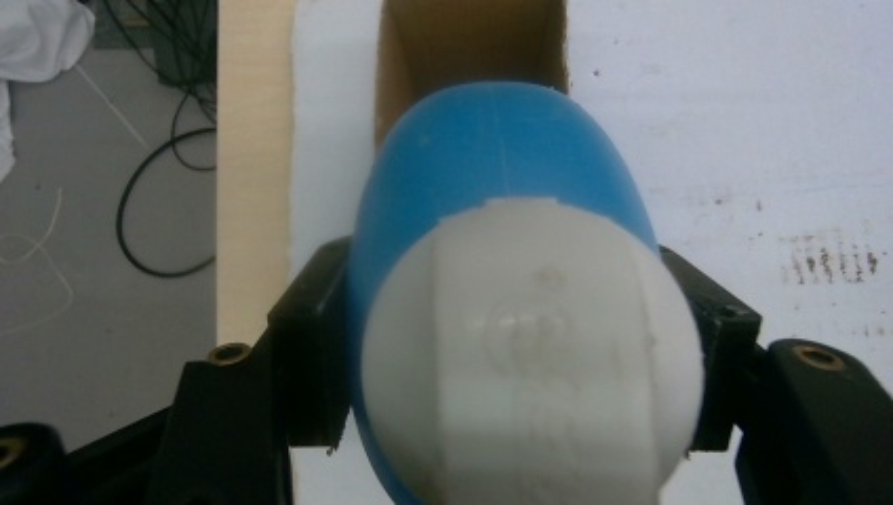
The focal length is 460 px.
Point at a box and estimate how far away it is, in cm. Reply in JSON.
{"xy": [470, 41], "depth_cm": 29.1}
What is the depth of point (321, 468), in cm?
40.0
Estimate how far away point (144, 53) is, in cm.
119.3
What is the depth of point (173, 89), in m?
1.176
